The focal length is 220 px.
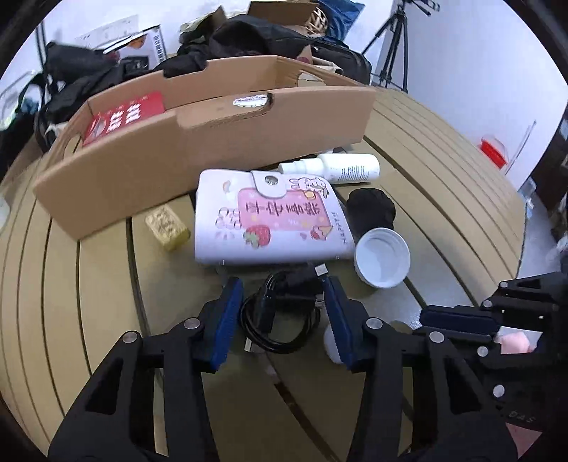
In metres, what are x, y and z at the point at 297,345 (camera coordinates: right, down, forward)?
(0.009, 0.065, 0.108)

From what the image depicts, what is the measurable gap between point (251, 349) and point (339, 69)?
2.070 feet

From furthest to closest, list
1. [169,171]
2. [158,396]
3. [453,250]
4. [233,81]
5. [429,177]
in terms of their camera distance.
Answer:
[233,81]
[429,177]
[453,250]
[169,171]
[158,396]

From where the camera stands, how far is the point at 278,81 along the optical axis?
0.310 metres

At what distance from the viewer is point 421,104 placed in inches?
19.21

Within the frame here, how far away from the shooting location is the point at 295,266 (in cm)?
13.6

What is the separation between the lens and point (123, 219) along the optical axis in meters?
0.145

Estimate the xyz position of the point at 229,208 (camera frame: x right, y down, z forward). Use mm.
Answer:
(-33, -11, 133)

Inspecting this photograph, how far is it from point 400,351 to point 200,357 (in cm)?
6.9

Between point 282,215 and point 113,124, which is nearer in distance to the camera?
point 282,215

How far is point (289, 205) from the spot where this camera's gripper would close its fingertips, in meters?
0.052

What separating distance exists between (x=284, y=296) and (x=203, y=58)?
65.4cm

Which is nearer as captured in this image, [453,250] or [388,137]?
[453,250]

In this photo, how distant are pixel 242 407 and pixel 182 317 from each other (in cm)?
6.3

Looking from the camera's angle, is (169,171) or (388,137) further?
(388,137)

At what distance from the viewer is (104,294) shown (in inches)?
4.34

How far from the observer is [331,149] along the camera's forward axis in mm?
214

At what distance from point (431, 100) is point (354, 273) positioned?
8.235ft

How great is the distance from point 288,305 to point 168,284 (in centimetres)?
7.8

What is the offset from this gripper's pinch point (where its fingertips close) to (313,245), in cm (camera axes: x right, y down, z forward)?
(1.9, -2.3, 0.3)

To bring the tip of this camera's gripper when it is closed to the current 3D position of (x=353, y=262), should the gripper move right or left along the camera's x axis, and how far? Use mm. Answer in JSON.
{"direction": "right", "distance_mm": 51}

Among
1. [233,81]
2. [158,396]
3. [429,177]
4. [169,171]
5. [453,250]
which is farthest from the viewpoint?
[233,81]

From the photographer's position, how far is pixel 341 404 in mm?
93

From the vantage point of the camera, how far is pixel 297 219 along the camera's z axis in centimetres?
14.2

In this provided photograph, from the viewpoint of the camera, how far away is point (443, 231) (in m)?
0.183

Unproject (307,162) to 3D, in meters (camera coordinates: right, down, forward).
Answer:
(0.022, -0.053, 0.177)

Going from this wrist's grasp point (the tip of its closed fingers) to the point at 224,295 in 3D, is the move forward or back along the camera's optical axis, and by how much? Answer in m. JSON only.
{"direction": "back", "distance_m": 0.033}
